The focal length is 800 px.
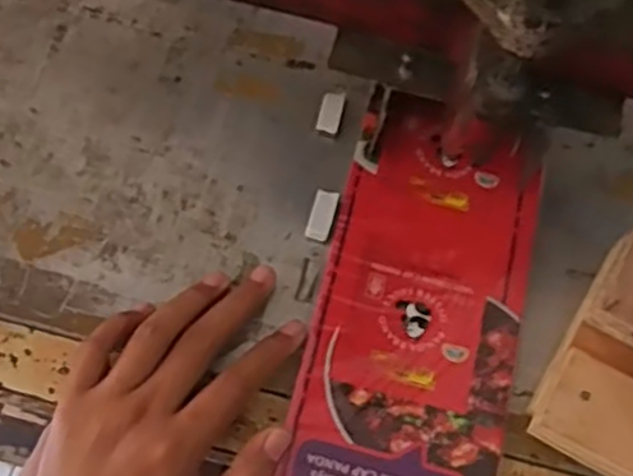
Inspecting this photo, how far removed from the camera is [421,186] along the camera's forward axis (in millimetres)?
462

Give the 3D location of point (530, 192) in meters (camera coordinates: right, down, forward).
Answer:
(0.117, -0.023, 0.467)

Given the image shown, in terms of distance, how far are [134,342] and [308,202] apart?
5.13 inches

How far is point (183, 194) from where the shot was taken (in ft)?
1.45

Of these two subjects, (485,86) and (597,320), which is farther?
(597,320)

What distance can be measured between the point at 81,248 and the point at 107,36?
0.469 ft

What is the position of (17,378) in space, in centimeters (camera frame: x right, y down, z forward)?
(-15.1, 7.1, 38.5)

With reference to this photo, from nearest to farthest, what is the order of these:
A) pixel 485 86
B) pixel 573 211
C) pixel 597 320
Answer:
pixel 485 86, pixel 597 320, pixel 573 211

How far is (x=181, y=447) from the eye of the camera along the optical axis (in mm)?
350

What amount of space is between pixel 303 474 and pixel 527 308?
155 mm

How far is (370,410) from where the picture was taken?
39.4 cm

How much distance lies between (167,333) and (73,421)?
0.06m

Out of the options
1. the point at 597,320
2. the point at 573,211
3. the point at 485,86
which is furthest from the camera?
the point at 573,211

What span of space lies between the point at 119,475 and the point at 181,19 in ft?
0.93

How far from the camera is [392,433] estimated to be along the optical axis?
390mm

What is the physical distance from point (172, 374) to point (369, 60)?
20.1 centimetres

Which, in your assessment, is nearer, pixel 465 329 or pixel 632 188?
pixel 465 329

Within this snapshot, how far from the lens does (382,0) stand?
1.397 ft

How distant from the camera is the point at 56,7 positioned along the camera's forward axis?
0.49 m

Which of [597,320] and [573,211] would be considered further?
[573,211]

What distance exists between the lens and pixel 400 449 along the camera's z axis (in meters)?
0.39

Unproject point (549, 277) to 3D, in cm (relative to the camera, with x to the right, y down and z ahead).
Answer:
(12.6, 2.4, 45.4)

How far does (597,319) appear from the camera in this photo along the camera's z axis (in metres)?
0.41
